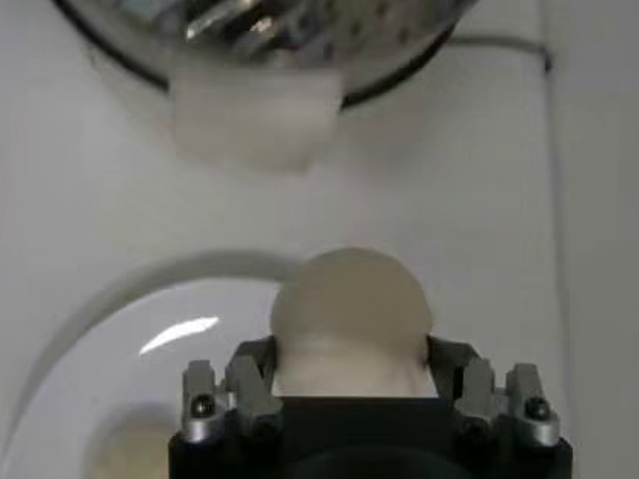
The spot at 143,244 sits forty-five centimetres from the camera.
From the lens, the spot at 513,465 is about fourteen centimetres away.
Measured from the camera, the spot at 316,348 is twenty-one centimetres away.
